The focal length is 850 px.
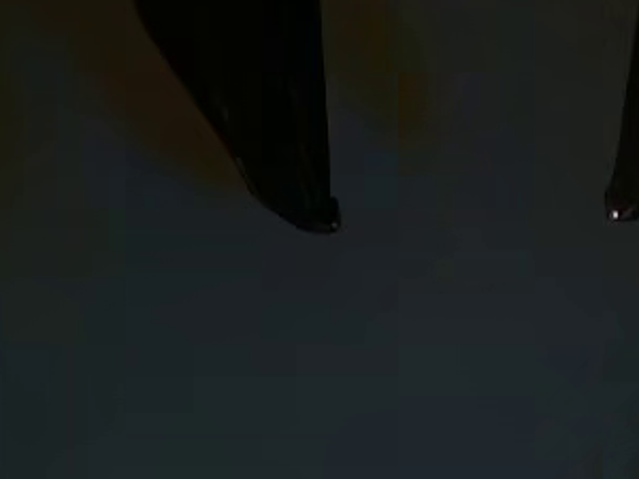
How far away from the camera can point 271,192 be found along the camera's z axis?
3.68 inches

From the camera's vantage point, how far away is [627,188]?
0.099 m

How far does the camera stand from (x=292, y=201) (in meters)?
0.094

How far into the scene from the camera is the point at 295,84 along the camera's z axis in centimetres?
8.5

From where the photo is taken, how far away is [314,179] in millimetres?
93
